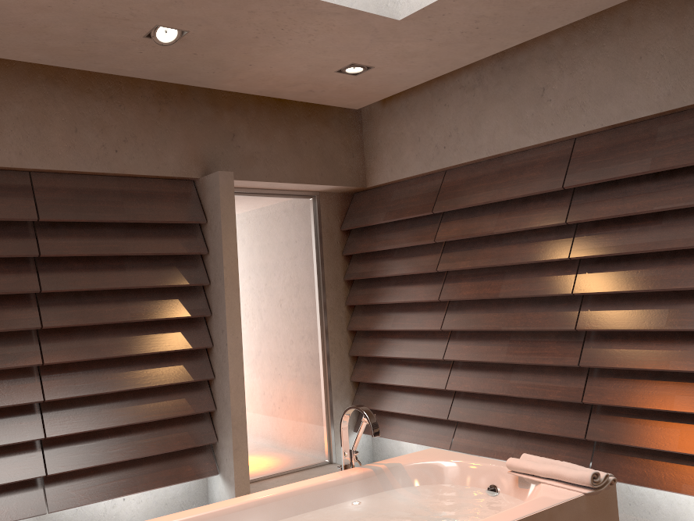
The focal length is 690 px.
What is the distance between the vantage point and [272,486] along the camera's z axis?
4.56 meters

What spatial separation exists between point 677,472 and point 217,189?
2.85 m

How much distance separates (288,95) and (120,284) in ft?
5.16

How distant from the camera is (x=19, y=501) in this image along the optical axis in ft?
11.5

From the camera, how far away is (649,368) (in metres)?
3.39

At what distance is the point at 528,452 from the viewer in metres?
3.99

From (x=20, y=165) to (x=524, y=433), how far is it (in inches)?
126

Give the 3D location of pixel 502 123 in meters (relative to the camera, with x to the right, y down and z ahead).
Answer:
(0.93, -0.82, 4.14)

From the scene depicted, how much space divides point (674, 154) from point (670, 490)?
1.58 meters

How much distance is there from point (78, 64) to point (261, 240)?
1775 millimetres

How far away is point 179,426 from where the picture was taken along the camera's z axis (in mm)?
4082

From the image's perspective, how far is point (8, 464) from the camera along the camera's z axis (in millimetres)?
3485

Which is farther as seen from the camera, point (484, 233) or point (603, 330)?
point (484, 233)

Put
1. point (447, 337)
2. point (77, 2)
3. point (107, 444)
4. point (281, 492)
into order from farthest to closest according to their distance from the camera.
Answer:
point (447, 337) → point (107, 444) → point (77, 2) → point (281, 492)

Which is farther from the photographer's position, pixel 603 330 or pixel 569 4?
pixel 603 330

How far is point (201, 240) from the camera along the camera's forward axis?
424cm

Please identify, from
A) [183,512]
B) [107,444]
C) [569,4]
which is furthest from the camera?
[107,444]

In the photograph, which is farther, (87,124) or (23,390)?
(87,124)

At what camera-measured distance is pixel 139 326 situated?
4.00 metres

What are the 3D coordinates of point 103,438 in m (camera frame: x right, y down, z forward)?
(-1.34, 0.98, 3.81)

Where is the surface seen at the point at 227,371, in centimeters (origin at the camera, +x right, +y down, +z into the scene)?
(-70, 65, 406)

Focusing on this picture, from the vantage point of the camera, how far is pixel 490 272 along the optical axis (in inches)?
167

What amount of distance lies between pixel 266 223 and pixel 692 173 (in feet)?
8.97
